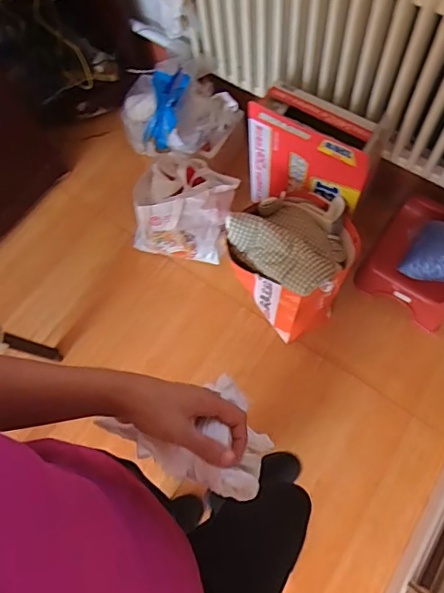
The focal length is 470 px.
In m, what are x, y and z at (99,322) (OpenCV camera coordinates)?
(-0.390, 0.071, 1.570)

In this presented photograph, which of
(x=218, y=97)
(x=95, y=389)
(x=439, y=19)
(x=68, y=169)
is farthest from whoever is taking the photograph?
(x=68, y=169)

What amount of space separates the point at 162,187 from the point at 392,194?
0.722m

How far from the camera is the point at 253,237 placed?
1.214m

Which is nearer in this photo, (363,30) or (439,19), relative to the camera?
(439,19)

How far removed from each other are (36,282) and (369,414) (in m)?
1.140

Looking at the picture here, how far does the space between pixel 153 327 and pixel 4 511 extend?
50.43 inches

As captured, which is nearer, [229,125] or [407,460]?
[407,460]

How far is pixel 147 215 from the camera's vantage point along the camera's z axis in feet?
4.377

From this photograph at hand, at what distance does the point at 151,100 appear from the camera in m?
1.429

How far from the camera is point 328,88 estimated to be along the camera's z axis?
3.905 ft

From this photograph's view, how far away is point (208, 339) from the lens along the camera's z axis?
4.933 ft

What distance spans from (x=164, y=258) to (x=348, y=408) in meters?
0.745

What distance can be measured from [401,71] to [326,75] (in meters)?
0.204

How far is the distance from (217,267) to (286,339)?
1.069 ft

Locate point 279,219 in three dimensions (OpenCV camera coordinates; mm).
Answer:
(170, -229, 1332)

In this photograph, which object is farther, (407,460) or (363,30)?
(407,460)

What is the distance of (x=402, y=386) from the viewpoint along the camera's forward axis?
1442 millimetres

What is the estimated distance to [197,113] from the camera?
141.8cm

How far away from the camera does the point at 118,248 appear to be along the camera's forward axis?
161.5 centimetres

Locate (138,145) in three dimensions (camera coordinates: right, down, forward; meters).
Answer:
(-0.255, -0.476, 1.435)

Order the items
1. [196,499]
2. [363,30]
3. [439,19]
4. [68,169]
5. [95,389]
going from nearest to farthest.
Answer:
[95,389] → [439,19] → [363,30] → [196,499] → [68,169]

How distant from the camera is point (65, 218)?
5.440 feet
